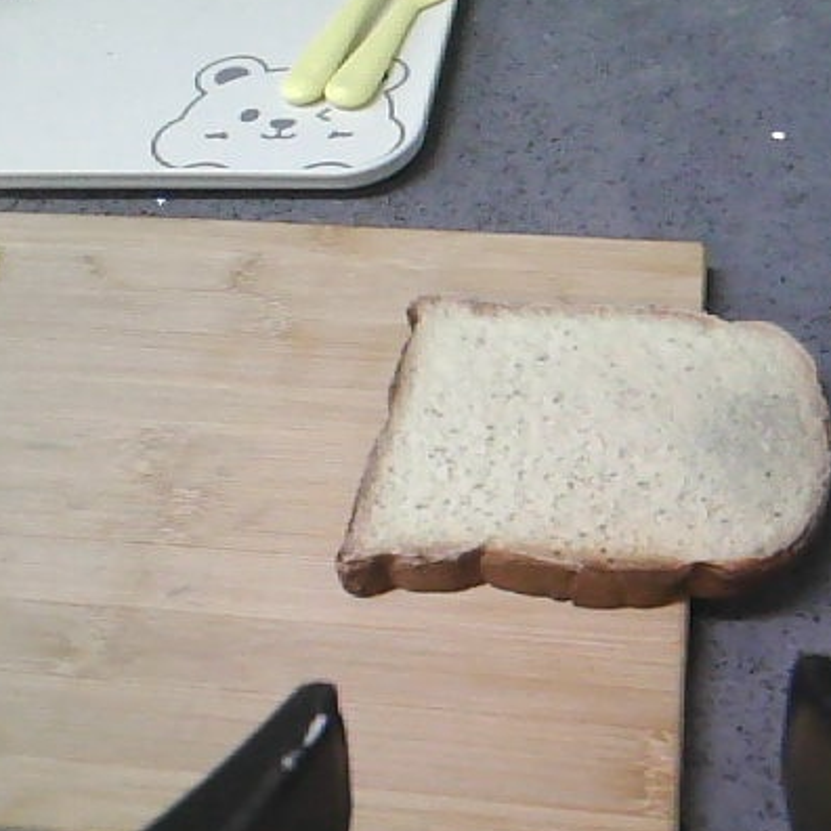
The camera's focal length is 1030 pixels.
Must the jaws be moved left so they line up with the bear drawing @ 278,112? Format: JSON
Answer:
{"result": true}
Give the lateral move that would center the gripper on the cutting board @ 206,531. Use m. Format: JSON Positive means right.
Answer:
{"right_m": -0.112}
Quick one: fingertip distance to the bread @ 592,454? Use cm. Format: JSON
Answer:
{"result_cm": 19.7}
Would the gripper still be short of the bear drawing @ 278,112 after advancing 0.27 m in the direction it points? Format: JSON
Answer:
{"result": true}
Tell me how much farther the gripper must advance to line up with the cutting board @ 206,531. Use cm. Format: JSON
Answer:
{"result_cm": 19.4}
